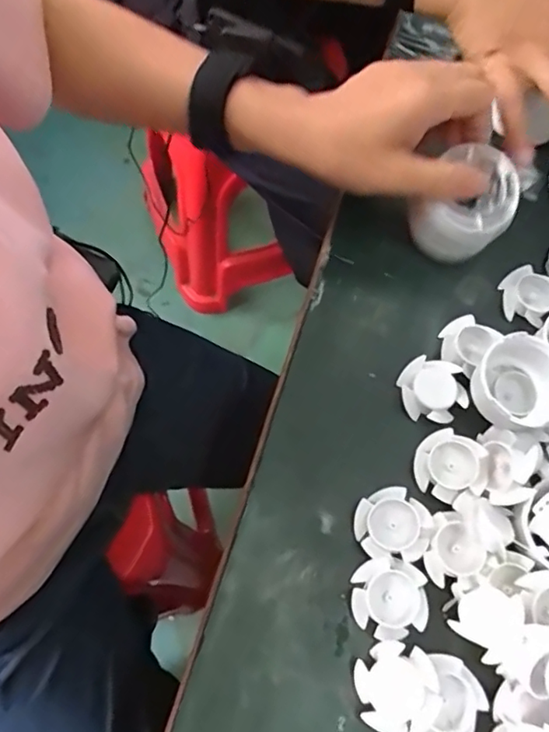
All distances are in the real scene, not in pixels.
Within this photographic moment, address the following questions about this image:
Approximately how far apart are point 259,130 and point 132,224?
852 mm

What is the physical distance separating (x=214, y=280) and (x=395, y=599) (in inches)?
32.94

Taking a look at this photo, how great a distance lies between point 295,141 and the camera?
332 millimetres

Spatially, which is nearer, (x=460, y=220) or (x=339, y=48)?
(x=460, y=220)

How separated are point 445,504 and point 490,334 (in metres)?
0.114

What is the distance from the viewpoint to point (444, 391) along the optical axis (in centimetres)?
34.2

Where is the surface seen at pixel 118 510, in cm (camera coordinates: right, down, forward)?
(-13.5, 12.5, 48.8)

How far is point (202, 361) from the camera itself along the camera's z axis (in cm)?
61.4

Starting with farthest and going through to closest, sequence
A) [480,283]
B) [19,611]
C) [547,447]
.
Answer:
[19,611] > [480,283] > [547,447]

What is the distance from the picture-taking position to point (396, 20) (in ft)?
1.385

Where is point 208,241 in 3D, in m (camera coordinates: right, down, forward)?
(-0.116, -0.220, 0.992)

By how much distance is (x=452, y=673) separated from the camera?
28.8 cm

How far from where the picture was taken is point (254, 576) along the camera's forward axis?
0.309 m

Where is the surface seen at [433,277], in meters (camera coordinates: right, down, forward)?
(0.111, -0.062, 0.394)

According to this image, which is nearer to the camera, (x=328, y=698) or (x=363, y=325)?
(x=328, y=698)

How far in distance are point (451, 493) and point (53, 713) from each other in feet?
1.205

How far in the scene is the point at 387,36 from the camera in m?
0.443

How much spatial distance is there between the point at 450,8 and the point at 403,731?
1.431 ft

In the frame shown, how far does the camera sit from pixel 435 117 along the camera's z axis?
1.056ft

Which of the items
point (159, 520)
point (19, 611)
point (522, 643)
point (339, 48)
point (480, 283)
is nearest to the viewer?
point (522, 643)

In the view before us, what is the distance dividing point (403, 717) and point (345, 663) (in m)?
0.037

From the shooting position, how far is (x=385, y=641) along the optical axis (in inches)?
11.37

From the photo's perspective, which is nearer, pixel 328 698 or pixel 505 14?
pixel 328 698
